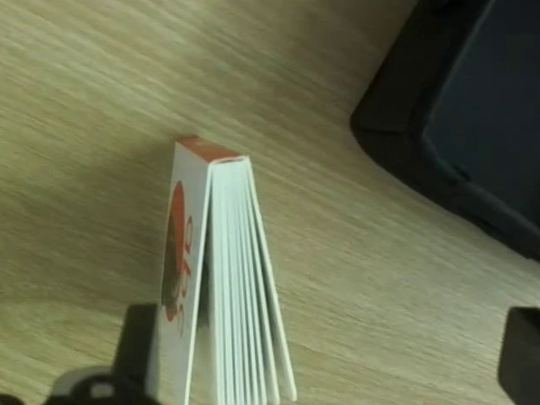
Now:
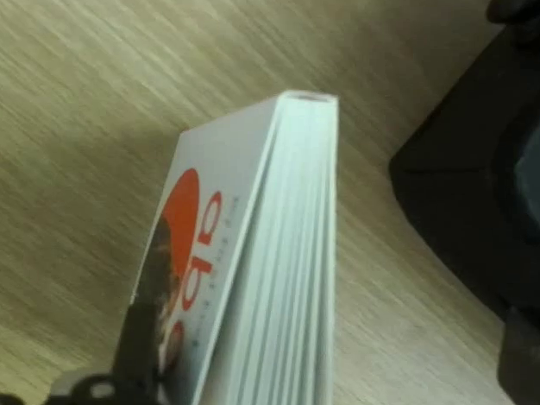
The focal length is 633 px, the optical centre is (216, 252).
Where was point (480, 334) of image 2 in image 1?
[454, 237]
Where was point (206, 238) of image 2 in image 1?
[187, 248]
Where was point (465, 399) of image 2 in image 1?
[448, 290]
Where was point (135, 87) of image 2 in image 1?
[132, 115]
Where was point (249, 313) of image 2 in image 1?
[220, 305]
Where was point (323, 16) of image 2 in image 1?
[271, 15]
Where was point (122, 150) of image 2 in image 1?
[134, 165]
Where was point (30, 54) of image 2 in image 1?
[50, 112]
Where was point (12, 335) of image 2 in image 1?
[88, 313]
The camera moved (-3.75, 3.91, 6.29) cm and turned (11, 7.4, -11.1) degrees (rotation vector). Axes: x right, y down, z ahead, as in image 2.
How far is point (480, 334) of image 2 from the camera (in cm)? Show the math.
Match in image 1: (454, 237)
Lens distortion: small
With the camera's turn undone = (454, 237) rotated by (-11, -7.4, 11.1) degrees = (355, 395)
Parallax in x = 355 - 480 = -125 px
Pixels from centre = 355 - 216 = 139 px
Depth = (focal length · move right - pixels from centre · move ahead) / parallax = (633 · (-3.75) - 139 · 6.29) / (-125) = (-2373.75 - 874.31) / (-125) = -3248.06 / (-125) = 26.0 cm
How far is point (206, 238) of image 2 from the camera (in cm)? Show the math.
Match in image 1: (187, 248)
Lens distortion: small
With the camera's turn undone = (187, 248) rotated by (-11, -7.4, 11.1) degrees = (93, 357)
Parallax in y = 357 - 238 = 119 px
Pixels from centre = 357 - 252 = 105 px
Depth = (focal length · move down - pixels from centre · move ahead) / parallax = (633 · 3.91 - 105 · 6.29) / 119 = (2475.03 - 660.45) / 119 = 1814.58 / 119 = 15.2 cm
